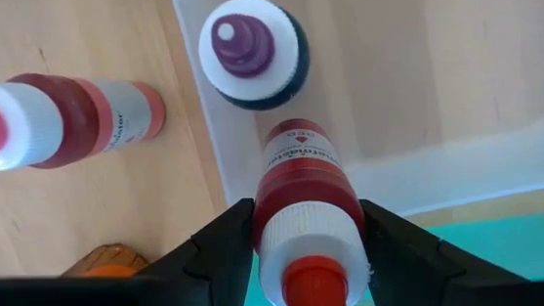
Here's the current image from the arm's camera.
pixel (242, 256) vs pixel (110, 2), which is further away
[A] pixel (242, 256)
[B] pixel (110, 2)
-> B
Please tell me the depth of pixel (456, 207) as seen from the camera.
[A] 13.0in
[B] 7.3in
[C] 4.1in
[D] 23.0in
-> B
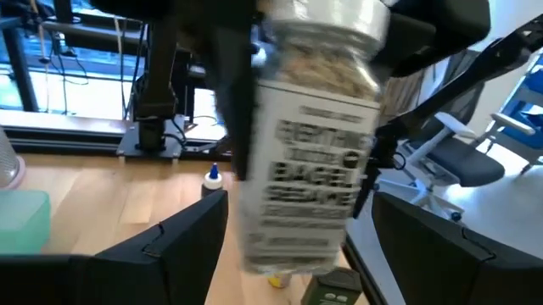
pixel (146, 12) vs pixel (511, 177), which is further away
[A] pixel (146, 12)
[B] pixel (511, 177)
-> B
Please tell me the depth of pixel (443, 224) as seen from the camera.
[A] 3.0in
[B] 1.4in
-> A
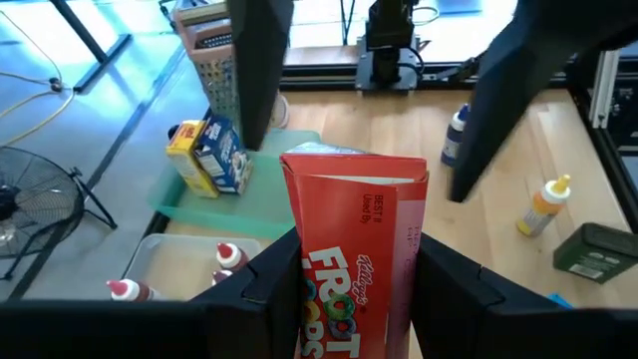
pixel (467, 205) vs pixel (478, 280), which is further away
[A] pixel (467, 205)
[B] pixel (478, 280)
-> A
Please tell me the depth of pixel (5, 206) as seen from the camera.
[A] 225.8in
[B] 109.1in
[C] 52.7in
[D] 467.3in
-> C
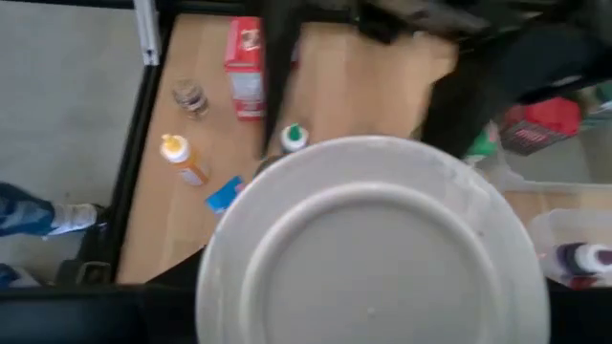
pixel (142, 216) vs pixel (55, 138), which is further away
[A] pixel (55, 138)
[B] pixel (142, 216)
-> A
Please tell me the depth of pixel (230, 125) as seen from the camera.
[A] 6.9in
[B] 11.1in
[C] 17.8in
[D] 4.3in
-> C
